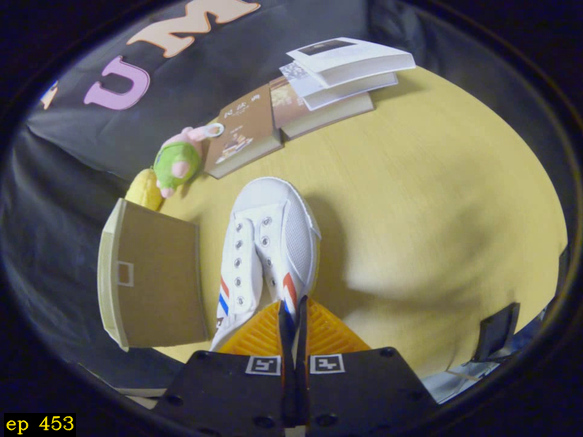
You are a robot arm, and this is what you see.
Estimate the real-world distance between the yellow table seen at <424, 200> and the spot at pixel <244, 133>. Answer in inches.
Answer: 13.1 inches
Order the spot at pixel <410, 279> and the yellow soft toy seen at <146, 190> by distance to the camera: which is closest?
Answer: the spot at pixel <410, 279>
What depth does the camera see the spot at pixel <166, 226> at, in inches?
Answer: 12.3 inches
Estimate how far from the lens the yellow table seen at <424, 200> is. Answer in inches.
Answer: 7.7 inches
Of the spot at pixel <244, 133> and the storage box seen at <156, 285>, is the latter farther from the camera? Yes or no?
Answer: no
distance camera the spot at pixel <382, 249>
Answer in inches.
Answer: 8.1 inches
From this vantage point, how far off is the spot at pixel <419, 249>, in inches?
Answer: 7.3 inches
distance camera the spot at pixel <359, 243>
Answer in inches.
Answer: 8.7 inches
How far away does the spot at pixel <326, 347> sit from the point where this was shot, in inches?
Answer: 3.1 inches
